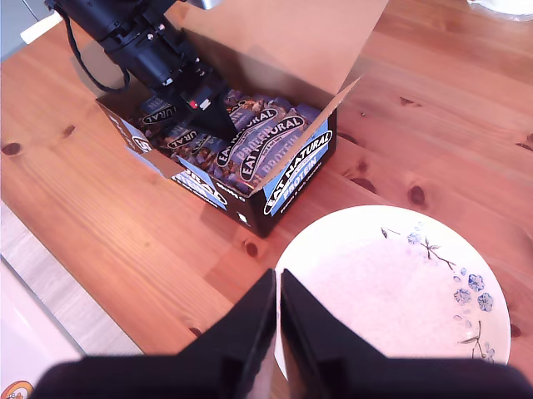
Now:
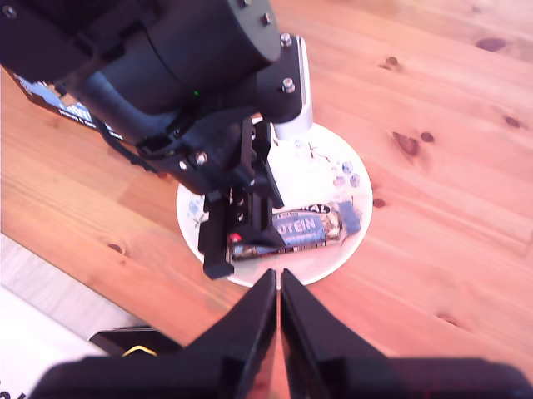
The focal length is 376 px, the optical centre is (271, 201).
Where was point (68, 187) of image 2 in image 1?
[158, 253]
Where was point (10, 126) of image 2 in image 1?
[111, 178]
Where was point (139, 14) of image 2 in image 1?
moved
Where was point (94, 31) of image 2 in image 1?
moved
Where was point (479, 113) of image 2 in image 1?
out of view
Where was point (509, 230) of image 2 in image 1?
out of view
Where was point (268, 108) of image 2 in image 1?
moved
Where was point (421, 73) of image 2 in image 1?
out of view
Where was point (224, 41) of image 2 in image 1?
moved
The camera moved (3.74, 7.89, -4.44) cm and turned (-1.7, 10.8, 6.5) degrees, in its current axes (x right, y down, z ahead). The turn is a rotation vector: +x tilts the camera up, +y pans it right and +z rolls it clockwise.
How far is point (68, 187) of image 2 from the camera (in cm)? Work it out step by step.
In image 1: (158, 253)
Lens distortion: small
Without the rotation = (158, 253) rotated by (1.7, -10.8, -6.5) degrees = (83, 263)
Shift in y = 263 - 187 = 76 px
Pixels from centre = 263 - 201 = 62 px
Depth = (focal length * move down - pixels from centre * move ahead) / shift = (376 * 7.89 - 62 * (-4.44)) / 76 = (2966.64 - (-275.28)) / 76 = 3241.92 / 76 = 42.7 cm
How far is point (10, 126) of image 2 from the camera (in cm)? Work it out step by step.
In image 1: (111, 178)
Lens distortion: small
Without the rotation = (111, 178) rotated by (1.7, -10.8, -6.5) degrees = (16, 188)
Shift in y = 188 - 126 = 62 px
Pixels from centre = 188 - 201 = -13 px
Depth = (focal length * move down - pixels from centre * move ahead) / shift = (376 * 7.89 - (-13) * (-4.44)) / 62 = (2966.64 - 57.72) / 62 = 2908.92 / 62 = 46.9 cm
